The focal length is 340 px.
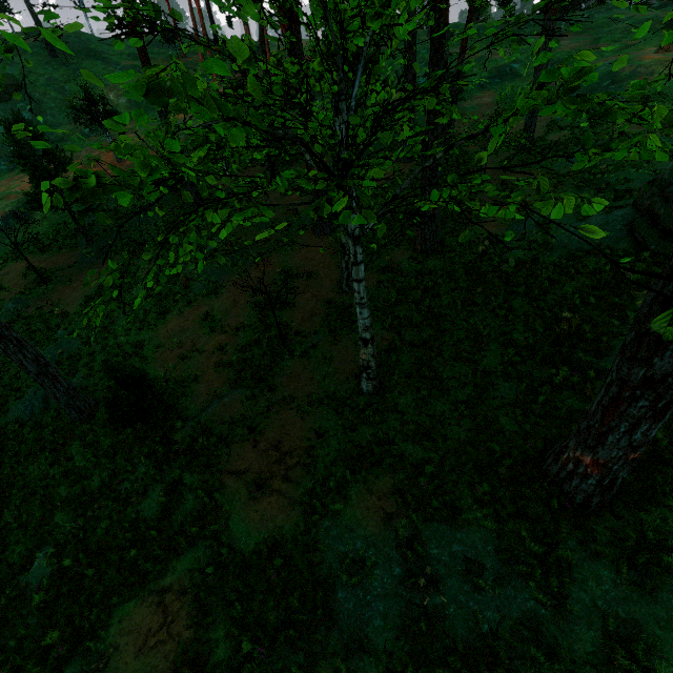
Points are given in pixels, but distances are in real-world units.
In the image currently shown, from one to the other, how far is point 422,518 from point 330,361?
609 centimetres

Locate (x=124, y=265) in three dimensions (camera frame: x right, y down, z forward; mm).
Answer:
(-15486, -5188, 24594)

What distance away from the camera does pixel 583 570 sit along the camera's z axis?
6188 mm

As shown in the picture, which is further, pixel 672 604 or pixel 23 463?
pixel 23 463

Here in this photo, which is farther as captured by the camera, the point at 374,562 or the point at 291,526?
the point at 291,526

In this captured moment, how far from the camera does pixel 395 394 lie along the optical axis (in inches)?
407

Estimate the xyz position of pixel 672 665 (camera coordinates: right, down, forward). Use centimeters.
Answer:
(521, 509, 521)

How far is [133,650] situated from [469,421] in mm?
9350

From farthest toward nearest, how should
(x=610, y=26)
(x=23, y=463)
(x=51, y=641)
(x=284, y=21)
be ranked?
(x=610, y=26) → (x=23, y=463) → (x=51, y=641) → (x=284, y=21)

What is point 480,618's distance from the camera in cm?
650

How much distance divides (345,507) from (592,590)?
4.82 metres

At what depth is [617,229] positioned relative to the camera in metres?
11.9

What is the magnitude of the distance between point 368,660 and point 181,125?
14362 mm

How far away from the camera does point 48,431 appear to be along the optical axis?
1438cm

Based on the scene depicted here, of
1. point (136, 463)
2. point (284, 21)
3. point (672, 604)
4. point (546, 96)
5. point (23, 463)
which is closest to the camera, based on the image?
point (284, 21)

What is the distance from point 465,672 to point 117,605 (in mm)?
7888

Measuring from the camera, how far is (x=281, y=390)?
462 inches

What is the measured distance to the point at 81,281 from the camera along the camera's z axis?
80.9ft

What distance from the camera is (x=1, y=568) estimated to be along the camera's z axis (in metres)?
10.9

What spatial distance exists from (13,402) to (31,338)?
17.9ft

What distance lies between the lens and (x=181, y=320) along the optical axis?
1716 centimetres

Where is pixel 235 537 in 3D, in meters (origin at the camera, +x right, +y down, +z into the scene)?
(-2.50, 4.97, 8.30)

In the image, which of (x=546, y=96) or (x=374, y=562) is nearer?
(x=546, y=96)
